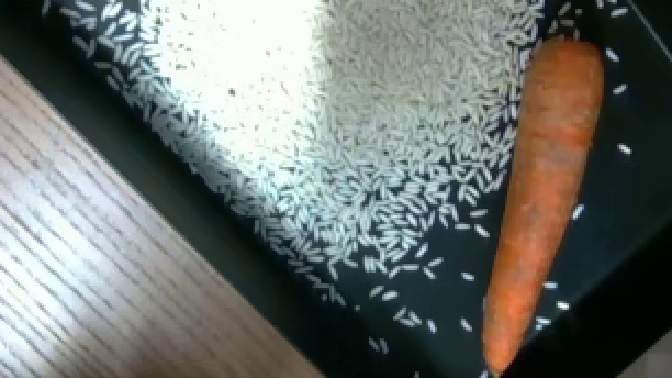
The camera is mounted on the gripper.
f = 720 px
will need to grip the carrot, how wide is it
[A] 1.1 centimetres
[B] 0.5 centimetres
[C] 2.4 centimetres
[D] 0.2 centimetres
C
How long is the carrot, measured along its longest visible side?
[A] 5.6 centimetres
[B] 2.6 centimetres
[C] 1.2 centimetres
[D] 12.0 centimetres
D
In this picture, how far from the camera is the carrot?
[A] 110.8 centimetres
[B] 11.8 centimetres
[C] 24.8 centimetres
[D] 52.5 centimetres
C
